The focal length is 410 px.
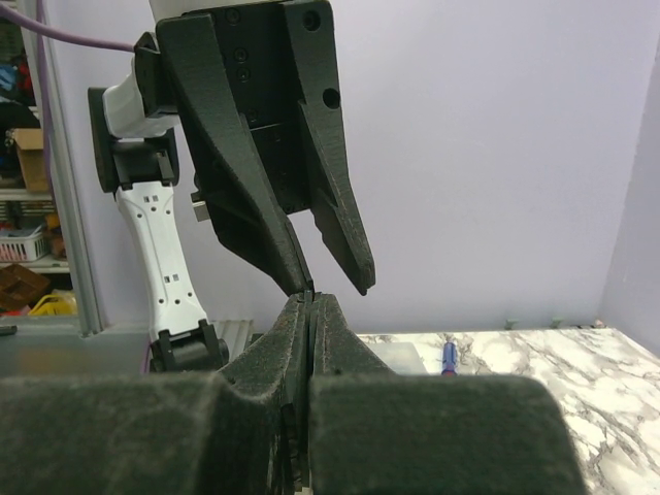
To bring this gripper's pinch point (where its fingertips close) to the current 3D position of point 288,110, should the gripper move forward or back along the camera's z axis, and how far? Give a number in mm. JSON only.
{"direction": "forward", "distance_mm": 41}

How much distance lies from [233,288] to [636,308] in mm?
785

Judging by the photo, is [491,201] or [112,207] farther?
[491,201]

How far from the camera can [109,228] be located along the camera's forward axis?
73.1cm

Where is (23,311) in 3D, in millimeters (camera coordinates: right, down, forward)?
(-1543, 306, 1988)

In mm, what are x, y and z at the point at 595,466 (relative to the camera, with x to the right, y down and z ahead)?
(318, 262, 485)

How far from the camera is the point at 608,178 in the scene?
0.78m

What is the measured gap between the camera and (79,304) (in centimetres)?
74.2

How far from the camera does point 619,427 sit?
1.796 ft

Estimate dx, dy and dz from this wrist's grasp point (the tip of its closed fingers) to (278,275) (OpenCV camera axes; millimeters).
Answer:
(-15, -10, 6)

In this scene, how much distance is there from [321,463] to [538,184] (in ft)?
2.80

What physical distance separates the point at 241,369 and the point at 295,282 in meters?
0.07

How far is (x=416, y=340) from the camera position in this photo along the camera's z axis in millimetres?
758

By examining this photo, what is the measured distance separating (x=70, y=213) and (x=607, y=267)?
104.8cm

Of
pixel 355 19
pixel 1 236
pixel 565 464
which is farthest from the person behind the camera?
pixel 1 236

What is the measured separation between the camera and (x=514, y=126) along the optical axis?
732 mm

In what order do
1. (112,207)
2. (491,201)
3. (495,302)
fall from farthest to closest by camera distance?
(495,302)
(491,201)
(112,207)

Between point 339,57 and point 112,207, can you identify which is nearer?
point 339,57

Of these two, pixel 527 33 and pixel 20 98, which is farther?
pixel 20 98

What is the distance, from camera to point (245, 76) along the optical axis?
0.584ft

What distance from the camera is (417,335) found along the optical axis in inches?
30.51

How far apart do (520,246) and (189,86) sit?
0.79 metres

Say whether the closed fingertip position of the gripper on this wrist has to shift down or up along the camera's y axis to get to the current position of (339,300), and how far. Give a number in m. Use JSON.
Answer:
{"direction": "down", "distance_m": 0.081}

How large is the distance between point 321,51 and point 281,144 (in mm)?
47

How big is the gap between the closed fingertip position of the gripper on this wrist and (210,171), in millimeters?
78

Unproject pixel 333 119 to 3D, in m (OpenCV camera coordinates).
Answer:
(0.000, -0.056, 0.171)

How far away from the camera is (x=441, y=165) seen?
2.443 feet
